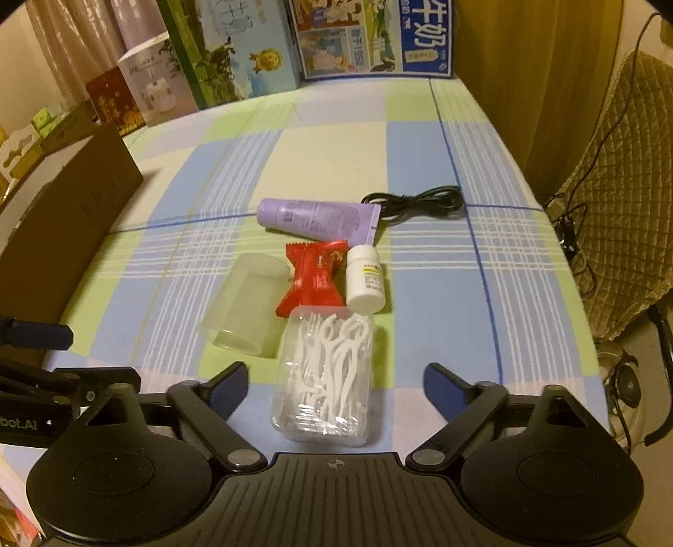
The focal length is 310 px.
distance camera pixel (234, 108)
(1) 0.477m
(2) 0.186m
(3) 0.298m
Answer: (1)
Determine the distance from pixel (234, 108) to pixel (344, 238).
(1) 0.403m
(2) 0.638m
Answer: (1)
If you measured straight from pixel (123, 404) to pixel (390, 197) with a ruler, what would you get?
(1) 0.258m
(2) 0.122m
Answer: (1)
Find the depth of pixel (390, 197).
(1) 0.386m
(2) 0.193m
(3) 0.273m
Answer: (3)
